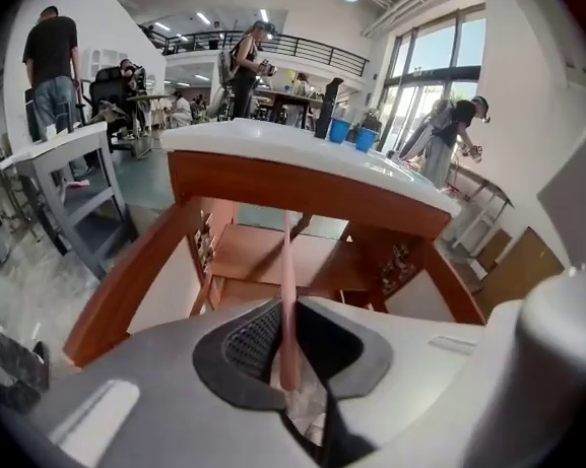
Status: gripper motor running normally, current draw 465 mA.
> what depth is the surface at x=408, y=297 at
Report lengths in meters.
~0.339 meters
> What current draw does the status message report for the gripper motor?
The reported current draw is 465 mA.
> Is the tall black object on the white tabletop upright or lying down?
It is standing upright.
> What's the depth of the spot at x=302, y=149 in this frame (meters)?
~0.185 meters
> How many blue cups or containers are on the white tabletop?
There are two blue containers on the white tabletop.
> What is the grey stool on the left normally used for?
A stool is normally used for sitting on.
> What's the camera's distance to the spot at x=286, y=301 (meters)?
~0.108 meters
